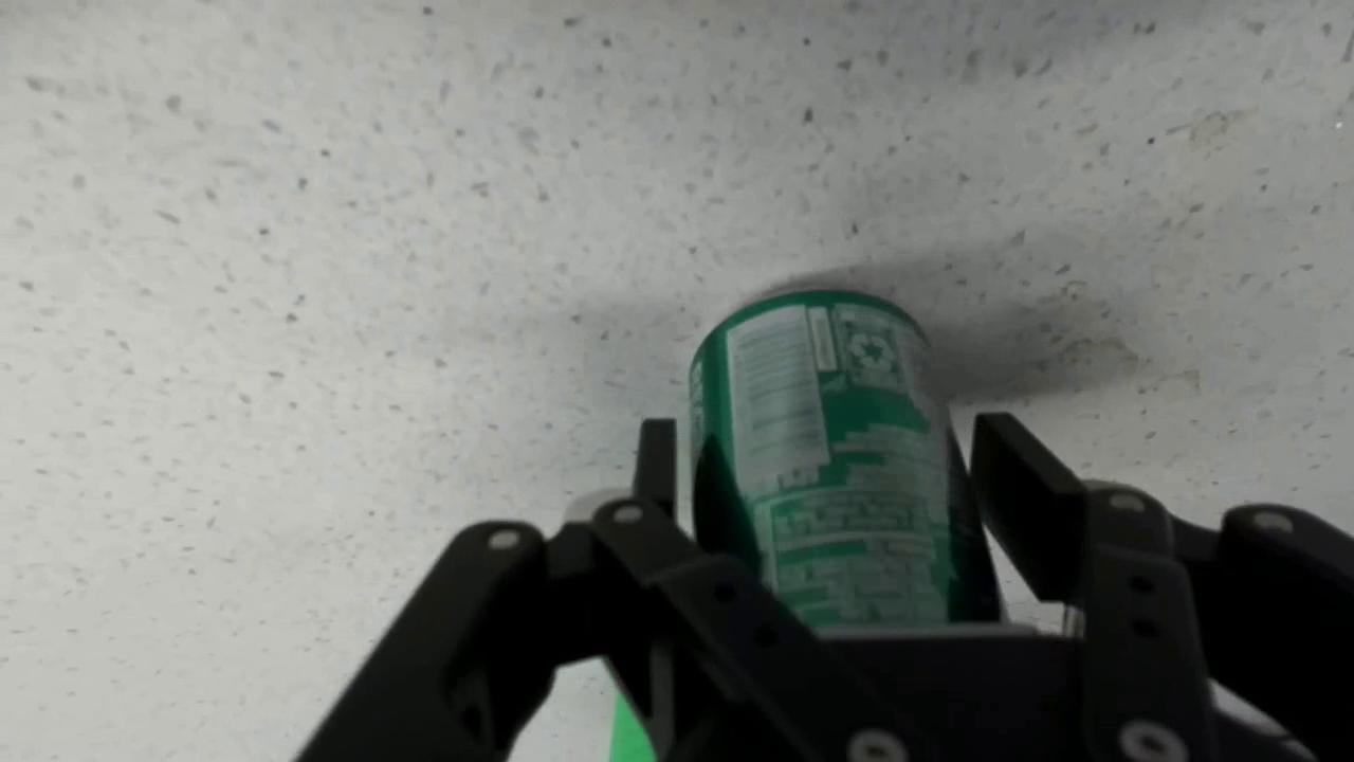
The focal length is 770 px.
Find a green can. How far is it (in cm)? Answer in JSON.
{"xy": [846, 497], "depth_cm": 13.2}
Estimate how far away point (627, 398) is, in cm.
19.9
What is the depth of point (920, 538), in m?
0.130
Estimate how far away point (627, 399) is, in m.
0.199
